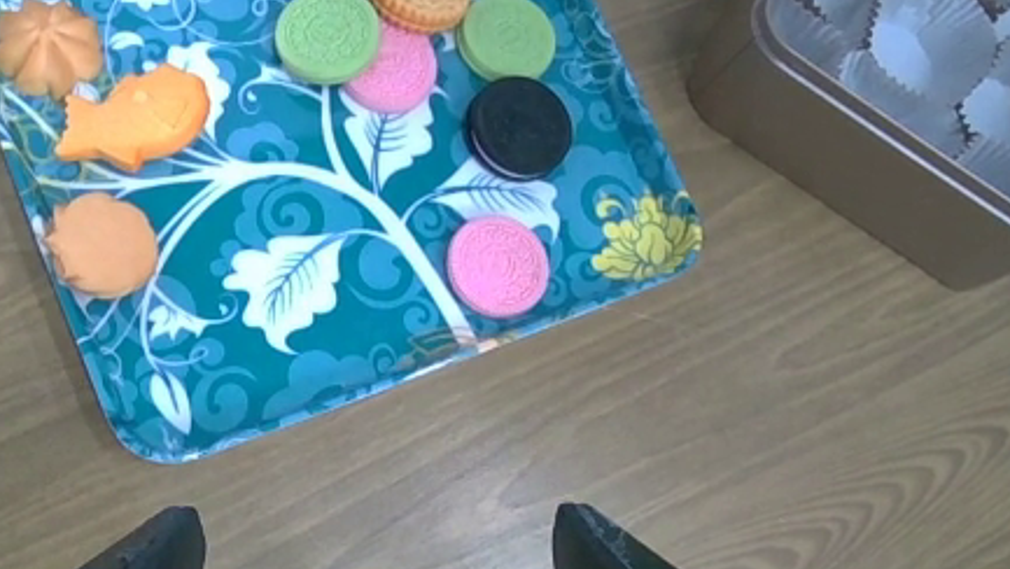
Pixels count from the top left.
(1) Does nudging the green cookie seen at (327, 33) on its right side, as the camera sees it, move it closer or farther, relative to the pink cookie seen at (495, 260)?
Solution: farther
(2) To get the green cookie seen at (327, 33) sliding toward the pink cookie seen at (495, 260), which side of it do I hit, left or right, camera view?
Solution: left
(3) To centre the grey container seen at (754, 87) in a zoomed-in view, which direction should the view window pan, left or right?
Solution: right
